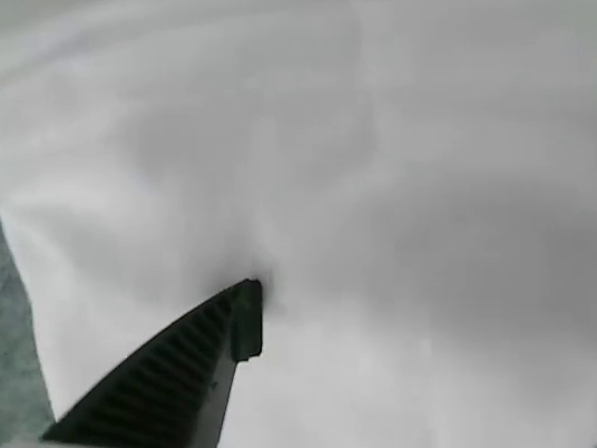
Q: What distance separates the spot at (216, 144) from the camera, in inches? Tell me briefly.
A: The estimated depth of the spot at (216, 144) from the camera is 5.3 inches.
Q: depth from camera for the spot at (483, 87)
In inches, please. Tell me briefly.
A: The range from the camera to the spot at (483, 87) is 4.5 inches.
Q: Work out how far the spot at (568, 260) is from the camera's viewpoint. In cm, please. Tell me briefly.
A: The spot at (568, 260) has a depth from the camera of 12.4 centimeters.
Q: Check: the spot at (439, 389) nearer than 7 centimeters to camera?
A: no
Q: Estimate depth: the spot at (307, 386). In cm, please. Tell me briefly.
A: The spot at (307, 386) sits 15.1 centimeters from the camera.
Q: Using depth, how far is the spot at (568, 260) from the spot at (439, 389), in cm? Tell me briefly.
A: The straight-line distance between the spot at (568, 260) and the spot at (439, 389) is 5.2 centimeters.
